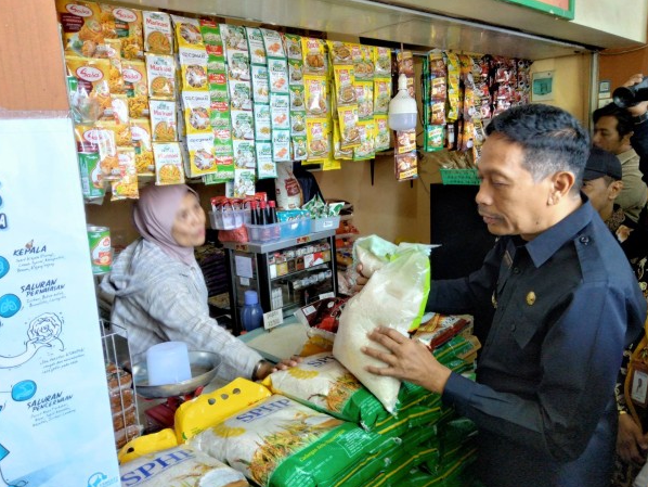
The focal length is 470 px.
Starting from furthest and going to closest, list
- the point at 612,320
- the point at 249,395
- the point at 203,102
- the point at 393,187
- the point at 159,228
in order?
the point at 393,187, the point at 159,228, the point at 203,102, the point at 249,395, the point at 612,320

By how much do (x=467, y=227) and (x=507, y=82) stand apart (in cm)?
108

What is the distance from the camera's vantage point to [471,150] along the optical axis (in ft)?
10.3

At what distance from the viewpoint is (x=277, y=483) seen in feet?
3.54

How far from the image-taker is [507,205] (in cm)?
125

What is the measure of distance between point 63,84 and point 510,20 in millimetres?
2236

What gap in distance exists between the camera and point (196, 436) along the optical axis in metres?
1.28

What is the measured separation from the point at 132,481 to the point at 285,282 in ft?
4.77

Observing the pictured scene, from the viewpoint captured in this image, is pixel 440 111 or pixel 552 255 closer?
pixel 552 255

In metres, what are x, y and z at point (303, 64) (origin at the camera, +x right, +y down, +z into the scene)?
(-0.09, -0.77, 2.05)

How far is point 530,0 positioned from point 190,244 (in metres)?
1.84

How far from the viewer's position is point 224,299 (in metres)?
2.69

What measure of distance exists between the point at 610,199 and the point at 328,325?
1781 mm

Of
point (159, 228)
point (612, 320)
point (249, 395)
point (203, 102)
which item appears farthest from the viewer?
point (159, 228)

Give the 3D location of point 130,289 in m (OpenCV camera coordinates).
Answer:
(-0.80, 0.19, 1.95)

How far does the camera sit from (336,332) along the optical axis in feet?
5.31

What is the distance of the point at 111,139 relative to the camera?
1435 millimetres

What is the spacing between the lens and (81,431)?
2.23 feet

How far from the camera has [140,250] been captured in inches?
81.0

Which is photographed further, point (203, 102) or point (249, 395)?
point (203, 102)

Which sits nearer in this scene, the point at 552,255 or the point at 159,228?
the point at 552,255

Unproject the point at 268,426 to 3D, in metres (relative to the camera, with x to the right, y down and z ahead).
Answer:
(-0.15, 0.48, 1.23)

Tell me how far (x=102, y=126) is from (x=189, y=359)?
0.82 metres
